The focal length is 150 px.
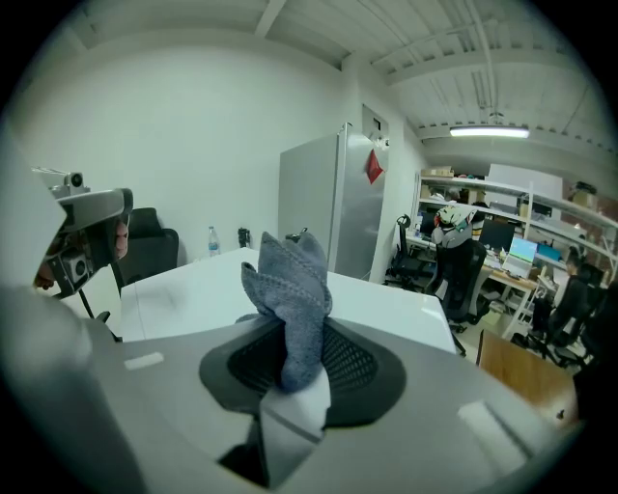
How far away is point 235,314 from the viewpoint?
0.514 ft

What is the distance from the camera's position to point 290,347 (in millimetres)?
87

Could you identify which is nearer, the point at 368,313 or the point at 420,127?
the point at 368,313

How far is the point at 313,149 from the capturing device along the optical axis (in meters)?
0.691

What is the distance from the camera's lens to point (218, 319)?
0.470 feet

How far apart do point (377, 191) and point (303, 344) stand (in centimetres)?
93.8

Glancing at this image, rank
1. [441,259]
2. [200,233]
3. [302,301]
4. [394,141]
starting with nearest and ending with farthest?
[302,301] < [200,233] < [441,259] < [394,141]

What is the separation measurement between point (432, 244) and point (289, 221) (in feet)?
7.210

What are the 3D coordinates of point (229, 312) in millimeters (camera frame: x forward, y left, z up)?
(158, 97, -83)

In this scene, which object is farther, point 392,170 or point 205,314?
point 392,170

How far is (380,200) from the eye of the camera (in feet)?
2.924

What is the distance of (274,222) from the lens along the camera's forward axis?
1144mm

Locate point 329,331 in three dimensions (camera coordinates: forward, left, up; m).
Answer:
(0.087, -0.014, -0.057)

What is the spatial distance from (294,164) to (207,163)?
57.9 centimetres

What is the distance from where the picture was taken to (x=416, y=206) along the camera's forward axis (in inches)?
92.08

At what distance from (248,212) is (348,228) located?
2.385 feet

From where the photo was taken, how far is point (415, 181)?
225.3 centimetres

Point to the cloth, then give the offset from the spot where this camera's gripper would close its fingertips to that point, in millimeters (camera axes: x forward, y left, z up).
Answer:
[289,290], offset (-14, 5, 23)
